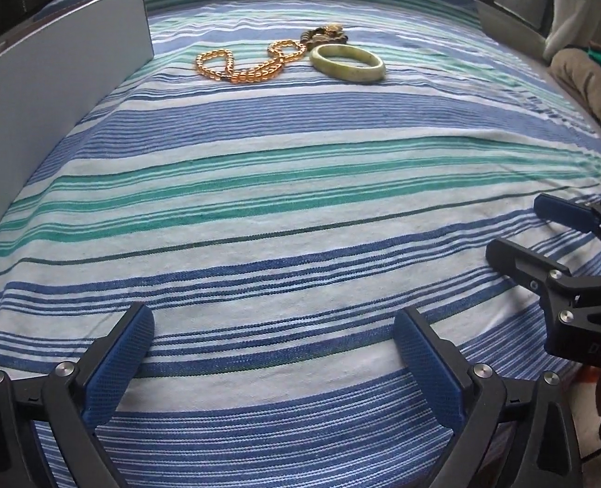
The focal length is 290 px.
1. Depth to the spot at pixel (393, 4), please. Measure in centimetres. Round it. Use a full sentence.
In this image, the depth of the spot at pixel (393, 4) is roughly 52 cm.
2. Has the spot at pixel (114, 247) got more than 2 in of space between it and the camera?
Yes.
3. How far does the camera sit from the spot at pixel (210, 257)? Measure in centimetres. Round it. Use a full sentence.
The distance between the lens and the spot at pixel (210, 257) is 12 cm.
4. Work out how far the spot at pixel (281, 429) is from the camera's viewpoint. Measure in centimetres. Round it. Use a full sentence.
Looking through the camera, the spot at pixel (281, 429) is about 9 cm away.
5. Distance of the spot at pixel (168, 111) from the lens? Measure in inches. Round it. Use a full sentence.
In this image, the depth of the spot at pixel (168, 111) is roughly 7 in.
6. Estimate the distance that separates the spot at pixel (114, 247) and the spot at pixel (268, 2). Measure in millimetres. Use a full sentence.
The actual distance between the spot at pixel (114, 247) and the spot at pixel (268, 2) is close to 576 mm.
